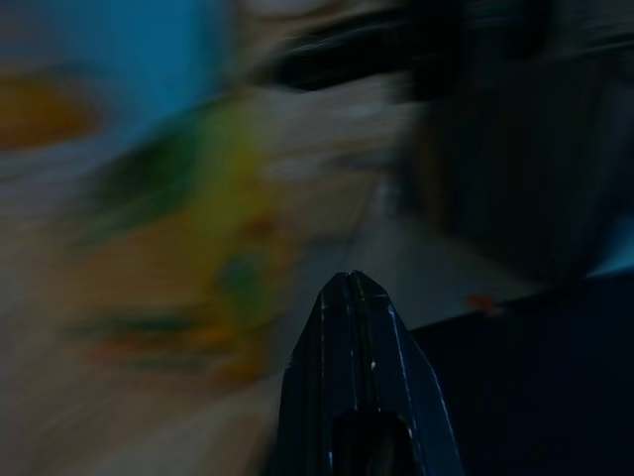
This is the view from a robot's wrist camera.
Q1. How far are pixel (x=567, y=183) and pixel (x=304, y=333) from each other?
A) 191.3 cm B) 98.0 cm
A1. B)

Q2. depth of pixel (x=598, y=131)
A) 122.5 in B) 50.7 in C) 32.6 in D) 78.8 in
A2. C)

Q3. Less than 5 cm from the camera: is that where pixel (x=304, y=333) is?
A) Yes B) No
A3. B)

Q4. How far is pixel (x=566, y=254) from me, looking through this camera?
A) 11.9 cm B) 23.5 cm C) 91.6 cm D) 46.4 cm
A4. C)

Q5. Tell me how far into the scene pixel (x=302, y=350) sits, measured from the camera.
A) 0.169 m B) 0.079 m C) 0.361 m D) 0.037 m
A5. B)

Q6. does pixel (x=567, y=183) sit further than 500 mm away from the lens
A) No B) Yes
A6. B)

